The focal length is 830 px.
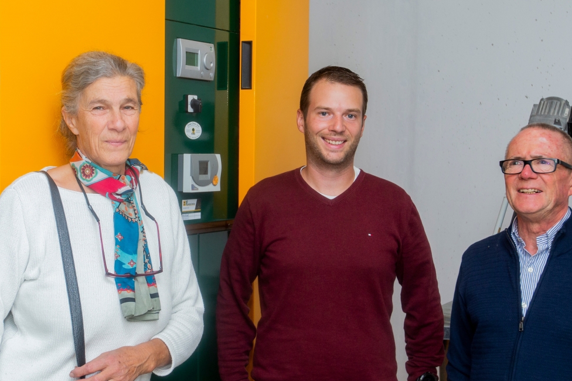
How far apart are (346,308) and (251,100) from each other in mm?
811

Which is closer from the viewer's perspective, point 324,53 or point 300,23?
point 300,23

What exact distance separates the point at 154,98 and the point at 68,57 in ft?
1.13

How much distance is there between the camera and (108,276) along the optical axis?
1804 mm

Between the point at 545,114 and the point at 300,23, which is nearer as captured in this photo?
the point at 545,114

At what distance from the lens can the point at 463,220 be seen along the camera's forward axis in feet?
13.6

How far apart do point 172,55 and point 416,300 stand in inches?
40.1

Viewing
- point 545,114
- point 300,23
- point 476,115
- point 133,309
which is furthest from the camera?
point 476,115

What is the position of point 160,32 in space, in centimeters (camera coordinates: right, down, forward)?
(-36, -45, 238)

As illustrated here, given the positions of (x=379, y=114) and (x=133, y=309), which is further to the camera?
(x=379, y=114)

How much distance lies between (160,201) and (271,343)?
57 cm

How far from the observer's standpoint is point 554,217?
6.53 feet

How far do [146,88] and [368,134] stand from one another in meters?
2.16

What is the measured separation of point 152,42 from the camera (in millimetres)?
2345

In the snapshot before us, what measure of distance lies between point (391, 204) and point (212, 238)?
61 centimetres

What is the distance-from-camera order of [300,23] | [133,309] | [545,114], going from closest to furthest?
[133,309] < [545,114] < [300,23]

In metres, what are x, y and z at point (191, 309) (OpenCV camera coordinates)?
(-0.23, 0.29, 2.04)

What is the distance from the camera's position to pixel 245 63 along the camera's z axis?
276 centimetres

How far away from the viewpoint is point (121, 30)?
222cm

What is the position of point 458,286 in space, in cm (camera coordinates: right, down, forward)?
(45, 25, 222)

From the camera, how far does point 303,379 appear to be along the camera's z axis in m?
2.29

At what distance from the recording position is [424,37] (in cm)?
417

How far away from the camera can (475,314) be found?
6.76 ft
